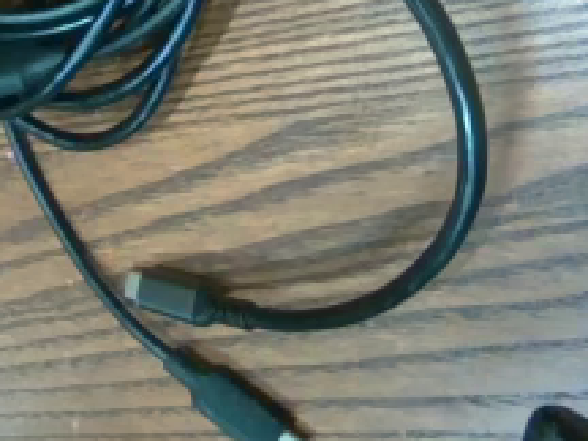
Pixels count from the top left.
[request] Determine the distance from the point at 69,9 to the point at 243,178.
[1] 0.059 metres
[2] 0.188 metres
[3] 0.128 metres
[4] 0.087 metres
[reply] 1
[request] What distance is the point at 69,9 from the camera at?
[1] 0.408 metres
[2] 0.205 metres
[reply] 2
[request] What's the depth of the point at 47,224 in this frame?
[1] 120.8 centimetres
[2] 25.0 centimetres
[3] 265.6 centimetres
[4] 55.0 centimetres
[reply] 2
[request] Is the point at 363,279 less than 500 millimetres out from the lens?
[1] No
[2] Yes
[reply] 2
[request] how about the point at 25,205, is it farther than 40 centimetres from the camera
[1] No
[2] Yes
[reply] 1
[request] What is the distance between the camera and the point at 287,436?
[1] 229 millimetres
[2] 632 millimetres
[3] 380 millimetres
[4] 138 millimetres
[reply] 1
